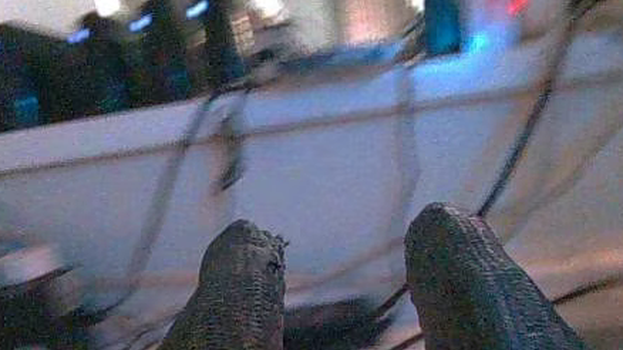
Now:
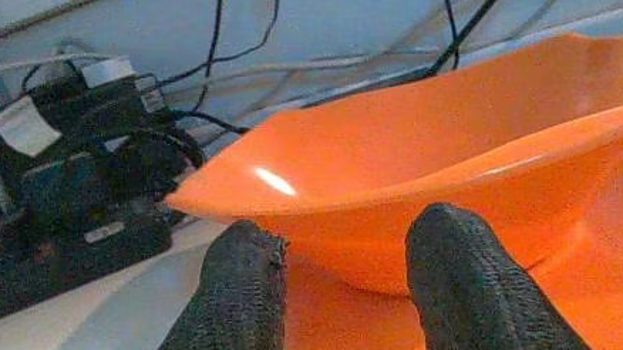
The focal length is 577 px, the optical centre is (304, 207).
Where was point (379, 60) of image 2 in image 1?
[325, 281]
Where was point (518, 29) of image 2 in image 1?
hidden
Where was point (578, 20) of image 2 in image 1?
hidden
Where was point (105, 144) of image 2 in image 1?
out of view
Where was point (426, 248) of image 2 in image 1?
on the gripper
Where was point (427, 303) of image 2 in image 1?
on the gripper
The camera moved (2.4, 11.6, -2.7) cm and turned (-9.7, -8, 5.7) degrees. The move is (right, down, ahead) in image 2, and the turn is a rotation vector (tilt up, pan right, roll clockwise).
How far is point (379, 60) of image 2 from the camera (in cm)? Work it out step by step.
Match in image 1: (325, 281)
Lens distortion: small
Corrected for the turn = (325, 281) rotated by (9.7, 8, -5.7) degrees = (409, 177)
Disparity in y = 177 − 60 = 117 px
Pixels from centre = 177 − 207 = -30 px
Depth = (focal length × move down − pixels from centre × move ahead) ÷ disparity = (577 × 11.6 − (-30) × (-2.7)) ÷ 117 = (6693.2 − 81) ÷ 117 = 6612.2 ÷ 117 = 56.5 cm
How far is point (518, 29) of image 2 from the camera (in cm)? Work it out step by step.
Match in image 1: hidden, so can't triangulate
Depth by eye ≈ 53.9 cm
